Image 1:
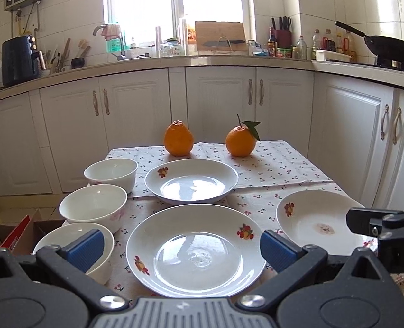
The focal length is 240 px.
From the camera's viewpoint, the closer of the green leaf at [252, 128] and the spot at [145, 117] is the green leaf at [252, 128].
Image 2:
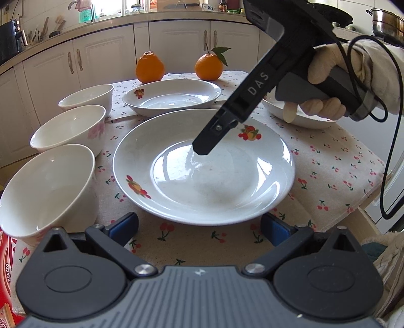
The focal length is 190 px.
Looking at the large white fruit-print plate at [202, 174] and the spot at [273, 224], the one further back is the large white fruit-print plate at [202, 174].
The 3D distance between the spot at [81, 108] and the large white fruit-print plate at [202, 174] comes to 0.2 m.
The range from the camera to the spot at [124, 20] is 0.7 m.
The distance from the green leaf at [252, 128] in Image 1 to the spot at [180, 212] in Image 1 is 0.3 m.
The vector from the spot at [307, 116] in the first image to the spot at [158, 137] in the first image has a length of 0.9 m.
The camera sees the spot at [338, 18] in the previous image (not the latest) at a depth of 1.3 m.
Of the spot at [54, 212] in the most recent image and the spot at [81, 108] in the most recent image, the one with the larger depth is the spot at [81, 108] in the most recent image.
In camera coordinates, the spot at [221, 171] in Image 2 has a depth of 0.2 m.
